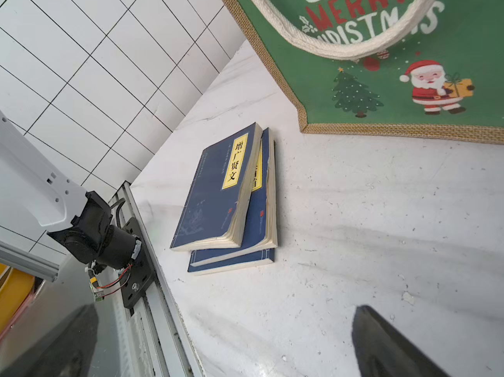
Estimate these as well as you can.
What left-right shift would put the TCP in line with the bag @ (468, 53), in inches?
The left/right displacement of the bag @ (468, 53) relative to the tool tip is 7 inches to the right.
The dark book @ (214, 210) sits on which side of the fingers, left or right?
Horizontally, the dark book @ (214, 210) is offset from the gripper to the left.
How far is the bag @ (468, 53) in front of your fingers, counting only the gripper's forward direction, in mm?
Along where the gripper points, the separation between its tips and the bag @ (468, 53) is 144 millimeters.
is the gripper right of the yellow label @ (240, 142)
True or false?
false
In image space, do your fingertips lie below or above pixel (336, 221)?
The fingertips appear below pixel (336, 221) in the image.
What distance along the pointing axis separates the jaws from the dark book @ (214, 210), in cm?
The fingertips would draw even with the dark book @ (214, 210) after a forward move of 23 centimeters.
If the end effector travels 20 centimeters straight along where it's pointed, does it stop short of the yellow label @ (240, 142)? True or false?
true
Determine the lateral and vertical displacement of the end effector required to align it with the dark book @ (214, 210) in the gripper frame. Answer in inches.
To center the dark book @ (214, 210) on the tool axis, the gripper moves 1 inch to the left and 5 inches down.
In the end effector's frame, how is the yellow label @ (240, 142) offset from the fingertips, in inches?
Using the gripper's own axes, the move from the fingertips to the yellow label @ (240, 142) is 1 inch to the right, 2 inches down and 13 inches forward.
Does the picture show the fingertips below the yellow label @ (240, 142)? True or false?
True.
